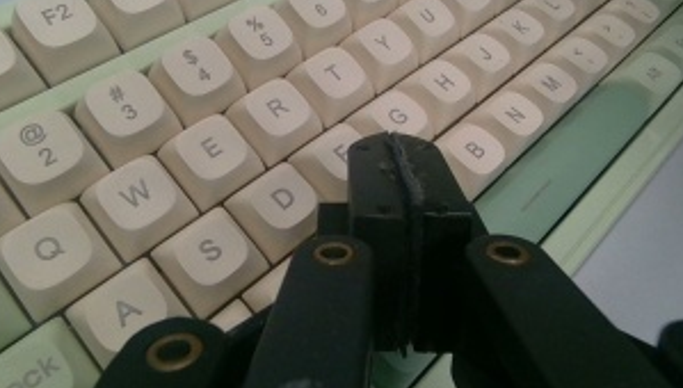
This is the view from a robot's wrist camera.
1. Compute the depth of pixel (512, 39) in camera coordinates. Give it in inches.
Roughly 5.8 inches from the viewpoint.
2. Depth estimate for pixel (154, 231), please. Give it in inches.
4.0 inches.
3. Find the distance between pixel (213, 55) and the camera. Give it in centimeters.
Around 11.7 centimeters.
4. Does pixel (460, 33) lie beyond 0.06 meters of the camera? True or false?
true
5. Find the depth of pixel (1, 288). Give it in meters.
It's about 0.090 meters away.
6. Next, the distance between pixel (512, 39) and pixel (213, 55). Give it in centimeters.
They're about 8.8 centimeters apart.
